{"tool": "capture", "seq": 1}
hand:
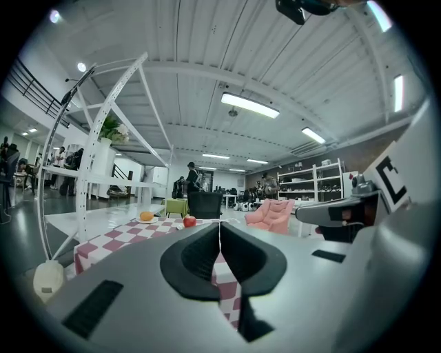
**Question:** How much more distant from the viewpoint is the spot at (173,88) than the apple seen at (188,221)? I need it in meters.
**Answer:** approximately 1.02 m

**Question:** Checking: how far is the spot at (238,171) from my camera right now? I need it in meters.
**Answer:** approximately 5.87 m

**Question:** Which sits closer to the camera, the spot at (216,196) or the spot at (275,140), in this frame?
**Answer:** the spot at (216,196)

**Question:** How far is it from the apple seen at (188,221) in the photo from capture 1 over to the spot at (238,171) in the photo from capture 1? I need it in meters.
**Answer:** approximately 5.46 m

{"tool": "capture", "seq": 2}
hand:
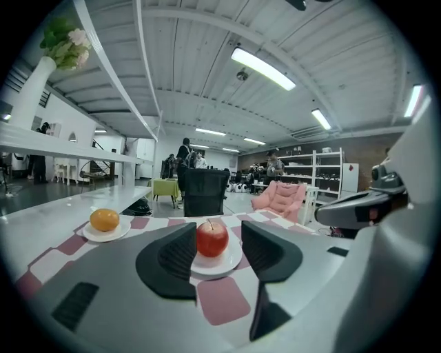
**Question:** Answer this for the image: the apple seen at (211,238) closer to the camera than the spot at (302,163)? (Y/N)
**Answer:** Y

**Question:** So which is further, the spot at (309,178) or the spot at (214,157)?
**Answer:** the spot at (214,157)

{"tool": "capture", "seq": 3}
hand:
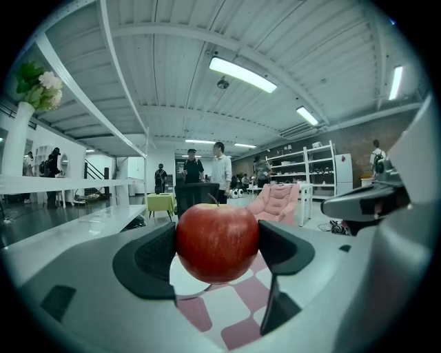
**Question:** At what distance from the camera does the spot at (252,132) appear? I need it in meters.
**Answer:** approximately 3.99 m

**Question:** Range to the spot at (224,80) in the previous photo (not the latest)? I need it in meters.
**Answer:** approximately 1.71 m

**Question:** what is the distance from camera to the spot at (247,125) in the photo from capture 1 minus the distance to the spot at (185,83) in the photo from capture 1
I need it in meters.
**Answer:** approximately 1.29 m

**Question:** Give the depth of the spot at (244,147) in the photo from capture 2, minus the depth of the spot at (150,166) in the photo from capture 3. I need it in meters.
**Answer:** 1.00 m

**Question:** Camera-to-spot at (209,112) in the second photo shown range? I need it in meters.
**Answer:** approximately 2.97 m

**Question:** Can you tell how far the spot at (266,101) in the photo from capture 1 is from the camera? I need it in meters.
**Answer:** approximately 1.82 m

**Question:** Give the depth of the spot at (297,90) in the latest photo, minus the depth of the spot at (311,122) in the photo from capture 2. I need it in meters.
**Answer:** -1.21 m

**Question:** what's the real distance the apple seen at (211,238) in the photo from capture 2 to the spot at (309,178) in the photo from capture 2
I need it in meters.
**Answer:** approximately 4.53 m

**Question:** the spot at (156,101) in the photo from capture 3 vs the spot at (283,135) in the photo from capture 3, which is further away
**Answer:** the spot at (283,135) in the photo from capture 3

